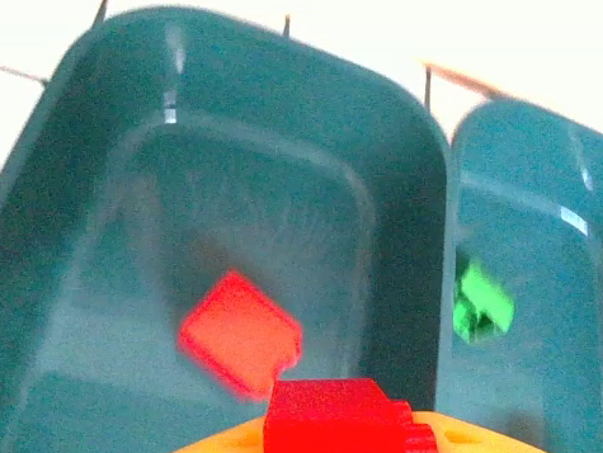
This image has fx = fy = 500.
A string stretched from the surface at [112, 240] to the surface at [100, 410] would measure 7cm.
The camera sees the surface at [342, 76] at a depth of 23cm.
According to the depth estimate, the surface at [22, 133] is 18cm from the camera.
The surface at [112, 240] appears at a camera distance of 23cm.
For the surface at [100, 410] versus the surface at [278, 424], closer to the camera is the surface at [278, 424].
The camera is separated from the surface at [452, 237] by 21cm.
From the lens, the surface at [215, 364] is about 19cm away.
